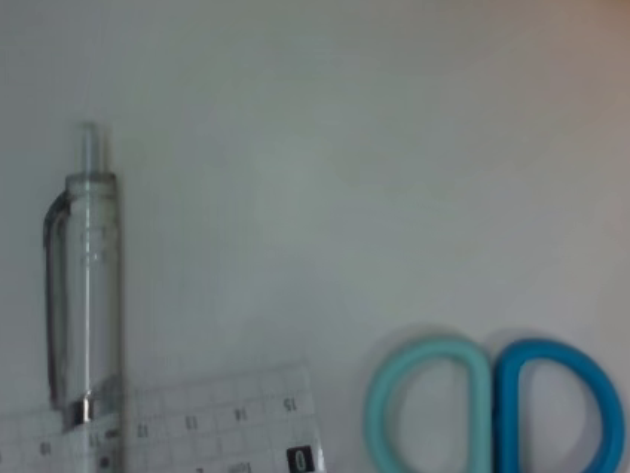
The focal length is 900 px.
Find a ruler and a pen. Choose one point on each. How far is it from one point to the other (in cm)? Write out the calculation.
Ruler: pixel (213, 454), depth ~ 19.0 cm
Pen: pixel (80, 223), depth ~ 19.2 cm
Gap across the image ~ 5.6 cm
Depth gap = 19.2 - 19.0 = 0.2 cm
Distance = sqrt(gap across the image**2 + depth gap**2) = sqrt(5.6**2 + 0.2**2) = 5.6 cm
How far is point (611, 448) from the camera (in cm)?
18.7
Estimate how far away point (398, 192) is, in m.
0.197
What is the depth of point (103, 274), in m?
0.191
